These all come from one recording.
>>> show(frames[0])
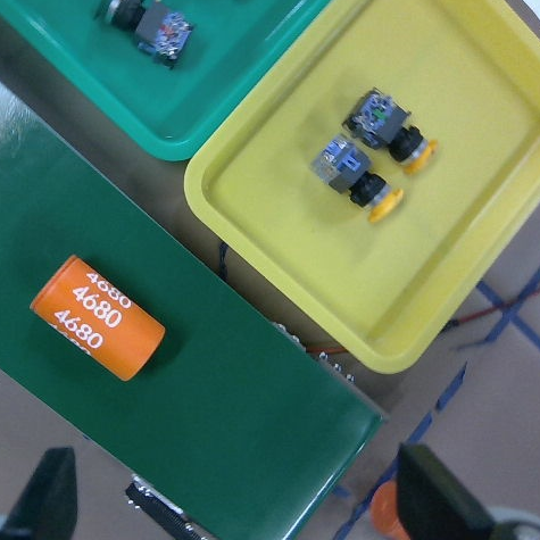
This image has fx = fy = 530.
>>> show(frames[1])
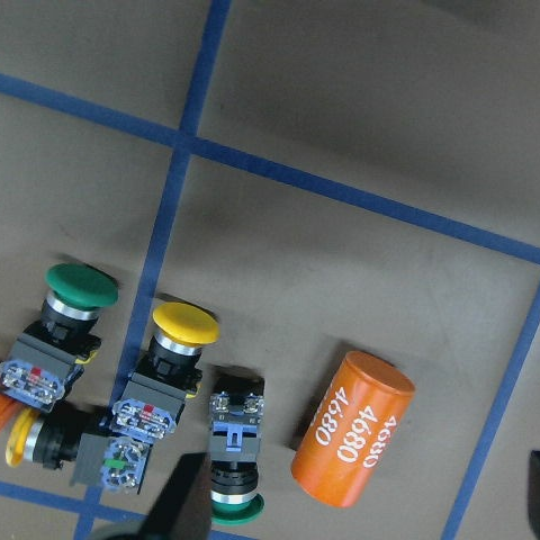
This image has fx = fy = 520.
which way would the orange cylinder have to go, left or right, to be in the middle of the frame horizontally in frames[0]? Right.
